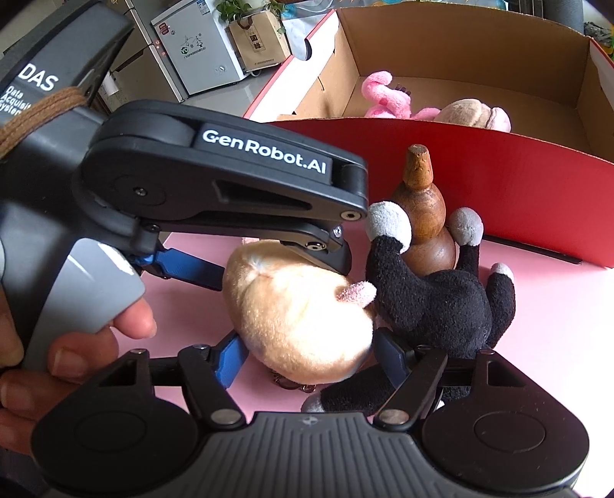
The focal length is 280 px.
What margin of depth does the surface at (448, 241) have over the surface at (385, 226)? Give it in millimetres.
31 mm
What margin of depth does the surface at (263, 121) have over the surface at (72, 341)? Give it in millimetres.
128 mm
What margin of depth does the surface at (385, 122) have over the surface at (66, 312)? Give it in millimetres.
67 mm
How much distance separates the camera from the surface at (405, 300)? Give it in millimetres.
117 mm
